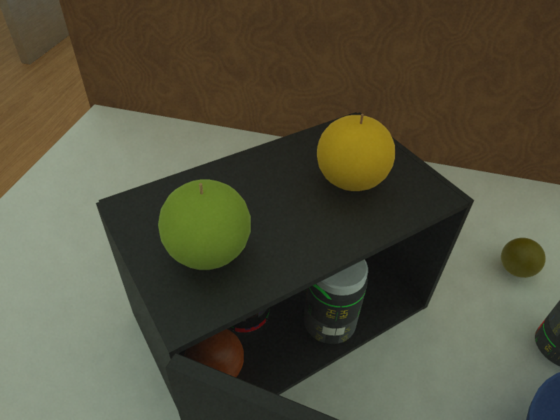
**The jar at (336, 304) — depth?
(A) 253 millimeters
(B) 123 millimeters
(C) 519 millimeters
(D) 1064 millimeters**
C

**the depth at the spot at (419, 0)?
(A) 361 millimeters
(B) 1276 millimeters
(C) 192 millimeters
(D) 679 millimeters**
D

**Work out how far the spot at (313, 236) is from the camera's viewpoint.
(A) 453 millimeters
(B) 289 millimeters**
A

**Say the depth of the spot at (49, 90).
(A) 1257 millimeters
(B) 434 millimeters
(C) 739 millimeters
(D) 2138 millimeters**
D

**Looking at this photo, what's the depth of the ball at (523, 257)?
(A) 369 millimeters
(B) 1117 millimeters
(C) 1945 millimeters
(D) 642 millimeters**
D

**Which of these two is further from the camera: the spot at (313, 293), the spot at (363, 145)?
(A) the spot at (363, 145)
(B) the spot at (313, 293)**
B

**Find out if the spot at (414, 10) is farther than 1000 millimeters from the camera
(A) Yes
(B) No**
B

